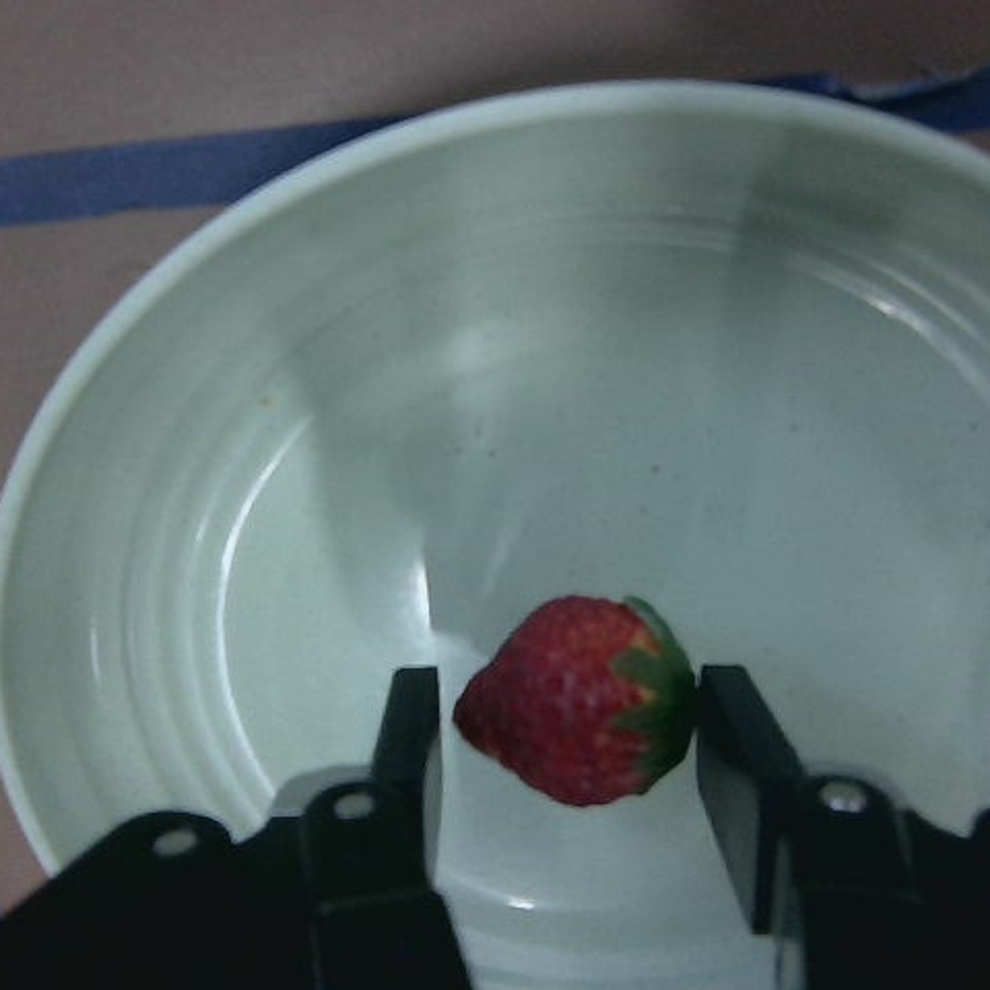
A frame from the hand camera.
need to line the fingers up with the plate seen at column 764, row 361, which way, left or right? right
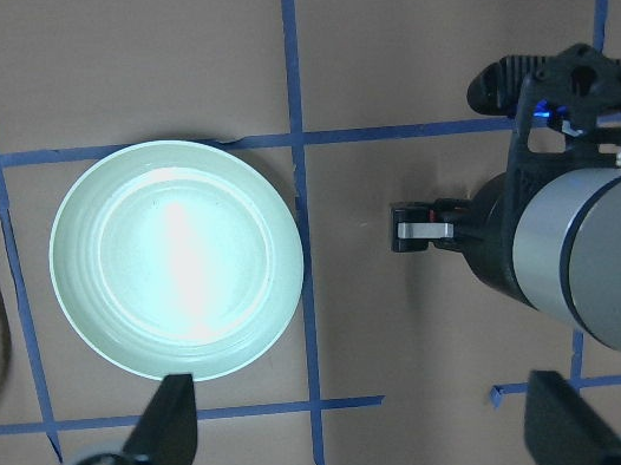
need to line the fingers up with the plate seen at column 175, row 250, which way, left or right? left
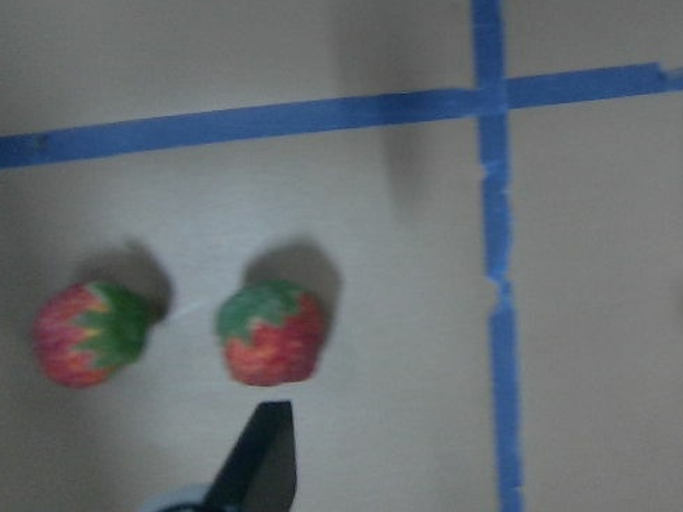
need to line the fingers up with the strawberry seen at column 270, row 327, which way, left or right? left
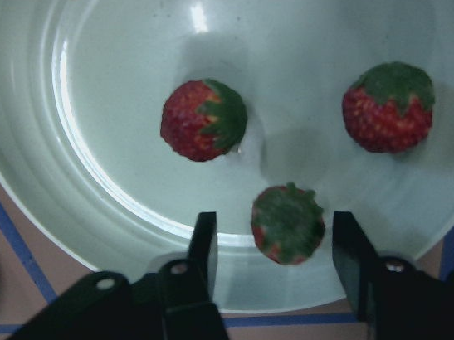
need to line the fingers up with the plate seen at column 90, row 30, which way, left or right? left
